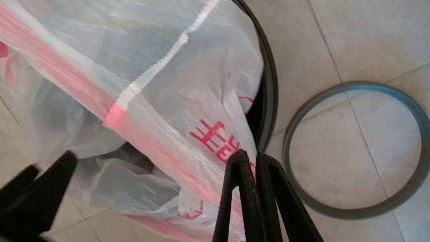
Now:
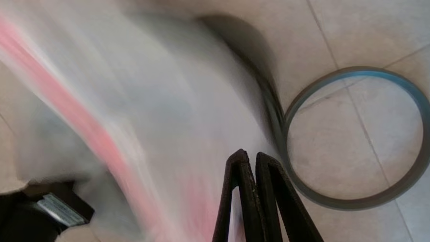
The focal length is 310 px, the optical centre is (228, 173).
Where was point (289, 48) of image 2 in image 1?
[295, 60]
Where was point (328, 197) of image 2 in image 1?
[327, 206]
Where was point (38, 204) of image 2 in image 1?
moved
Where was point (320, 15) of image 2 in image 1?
[326, 30]
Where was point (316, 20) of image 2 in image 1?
[322, 35]
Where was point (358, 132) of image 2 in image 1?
[359, 144]
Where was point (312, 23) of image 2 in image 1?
[318, 38]
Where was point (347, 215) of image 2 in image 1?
[346, 225]
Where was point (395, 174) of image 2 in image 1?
[393, 186]
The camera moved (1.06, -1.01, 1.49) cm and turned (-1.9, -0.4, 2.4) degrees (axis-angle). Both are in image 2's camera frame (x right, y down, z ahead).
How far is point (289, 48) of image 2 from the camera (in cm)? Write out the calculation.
Same point in image 1: (295, 60)
Lens distortion: small
Corrected for the turn = (295, 60) rotated by (1.9, 0.4, -2.4) degrees = (293, 45)
Disparity in x = 293 - 289 = 4 px, too small to triangulate
Depth by eye ≈ 49.3 cm
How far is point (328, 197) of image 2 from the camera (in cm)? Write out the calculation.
Same point in image 1: (327, 206)
Lens distortion: small
Corrected for the turn = (327, 206) rotated by (1.9, 0.4, -2.4) degrees = (330, 191)
Disparity in y = 191 - 197 = -6 px, too small to triangulate
Depth by eye ≈ 58.5 cm
